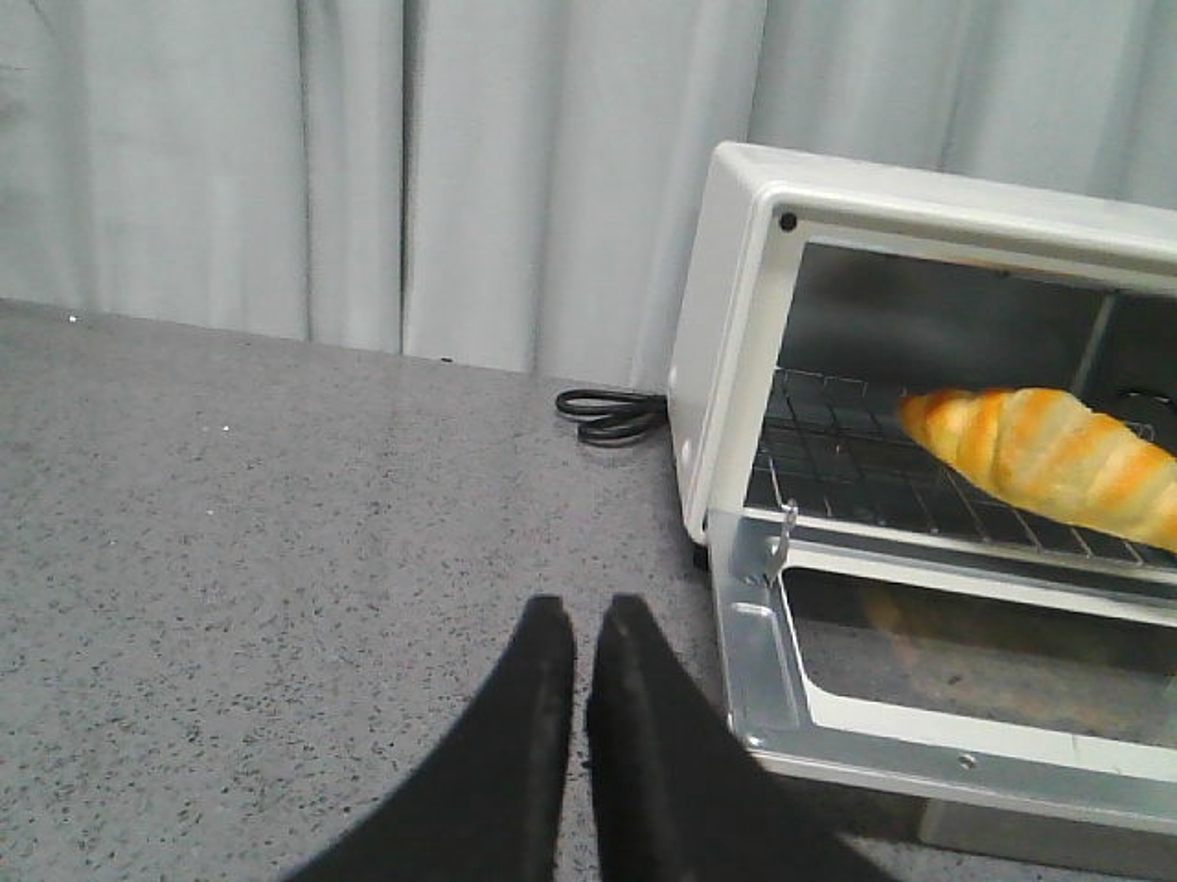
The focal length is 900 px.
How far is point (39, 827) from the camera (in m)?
0.283
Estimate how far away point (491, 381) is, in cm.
69.1
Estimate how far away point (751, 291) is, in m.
0.406
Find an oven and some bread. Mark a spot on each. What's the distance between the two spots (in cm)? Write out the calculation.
Oven: pixel (959, 651), depth ≈ 44.1 cm
Bread: pixel (1069, 463), depth ≈ 41.0 cm
Offset across the image ≈ 10.0 cm
Depth offset = 44.1 - 41.0 = 3.1 cm
Total distance = sqrt(offset across the image^2 + depth offset^2) = sqrt(10.0^2 + 3.1^2) = 10.5 cm
